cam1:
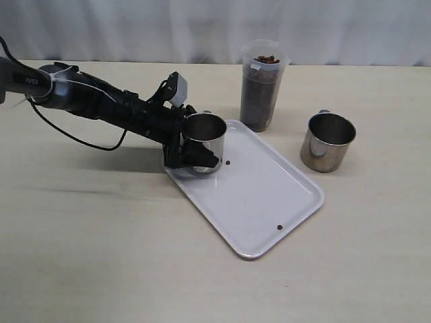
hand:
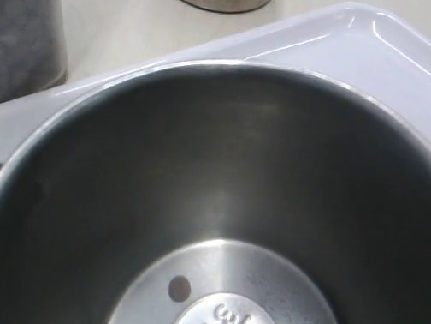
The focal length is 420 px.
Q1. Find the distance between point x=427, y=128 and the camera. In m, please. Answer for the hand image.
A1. Point x=427, y=128 has a depth from the camera of 0.214 m.

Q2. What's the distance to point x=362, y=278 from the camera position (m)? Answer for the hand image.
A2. Relative to the camera, point x=362, y=278 sits at a depth of 0.091 m.

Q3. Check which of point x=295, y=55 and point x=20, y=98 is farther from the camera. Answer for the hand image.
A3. Of point x=295, y=55 and point x=20, y=98, the one sitting further away is point x=295, y=55.

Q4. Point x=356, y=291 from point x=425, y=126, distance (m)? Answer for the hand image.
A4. The distance of point x=356, y=291 from point x=425, y=126 is about 0.151 m.

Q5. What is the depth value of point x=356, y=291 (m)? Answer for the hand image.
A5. The estimated depth of point x=356, y=291 from the camera is 0.093 m.

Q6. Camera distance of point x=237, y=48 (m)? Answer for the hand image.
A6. The image puts point x=237, y=48 at a depth of 0.223 m.

